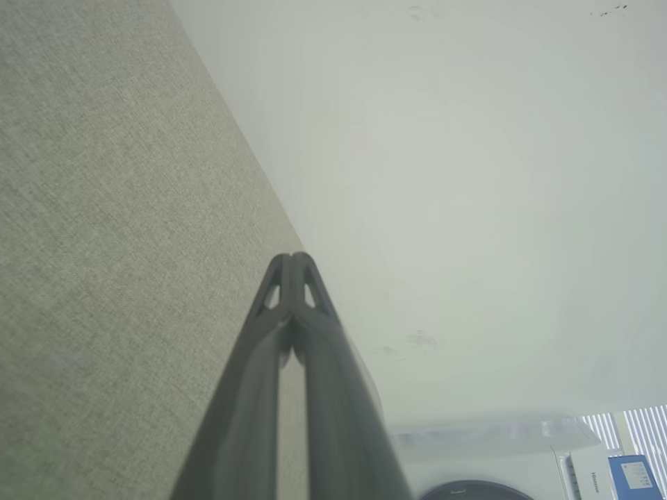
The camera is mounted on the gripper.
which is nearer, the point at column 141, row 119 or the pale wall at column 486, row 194 The point at column 141, row 119 is closer to the camera.
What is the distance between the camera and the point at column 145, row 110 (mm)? Approximately 227 mm.
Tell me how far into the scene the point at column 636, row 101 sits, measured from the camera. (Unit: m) 0.553 m from the camera.
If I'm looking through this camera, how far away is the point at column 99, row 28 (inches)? 8.0 in.
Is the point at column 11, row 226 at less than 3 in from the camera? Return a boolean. False
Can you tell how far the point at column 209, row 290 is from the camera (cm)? That's 24.3 cm.
